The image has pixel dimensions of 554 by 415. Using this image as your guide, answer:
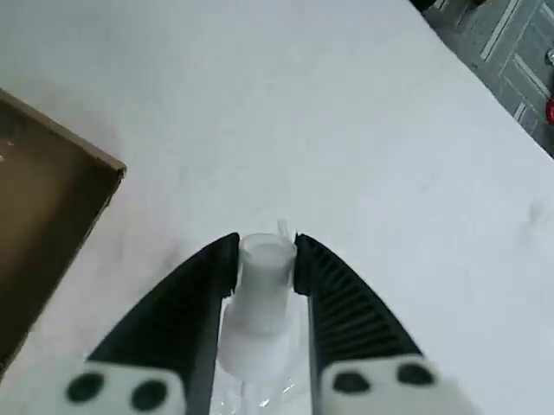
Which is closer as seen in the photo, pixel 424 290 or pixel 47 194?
pixel 47 194

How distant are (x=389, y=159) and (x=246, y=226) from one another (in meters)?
0.134

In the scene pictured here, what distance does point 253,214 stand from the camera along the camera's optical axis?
287 mm

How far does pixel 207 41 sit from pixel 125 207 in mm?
127

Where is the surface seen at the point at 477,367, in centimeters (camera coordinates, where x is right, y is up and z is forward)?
(17.5, -14.6, 35.7)

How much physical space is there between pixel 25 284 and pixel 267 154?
0.177 metres

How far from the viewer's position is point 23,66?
0.235 meters

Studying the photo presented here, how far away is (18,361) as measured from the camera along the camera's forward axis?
238 mm

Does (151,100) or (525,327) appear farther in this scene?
(525,327)

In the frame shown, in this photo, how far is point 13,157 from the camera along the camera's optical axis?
235mm

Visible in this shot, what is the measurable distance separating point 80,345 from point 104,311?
0.025 m

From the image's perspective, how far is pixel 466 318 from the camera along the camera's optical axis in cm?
35.3

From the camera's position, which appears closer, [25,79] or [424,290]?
[25,79]

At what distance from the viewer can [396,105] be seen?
32.8 centimetres

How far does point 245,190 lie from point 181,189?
0.149ft

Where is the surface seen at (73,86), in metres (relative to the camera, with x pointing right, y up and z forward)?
(-0.132, 0.076, 0.244)

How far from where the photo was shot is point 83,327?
0.822 ft

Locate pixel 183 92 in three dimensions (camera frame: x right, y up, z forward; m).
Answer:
(-0.070, 0.079, 0.269)

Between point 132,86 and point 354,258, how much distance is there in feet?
0.677

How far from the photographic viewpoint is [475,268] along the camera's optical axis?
35.8cm

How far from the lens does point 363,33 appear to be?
1.040 feet
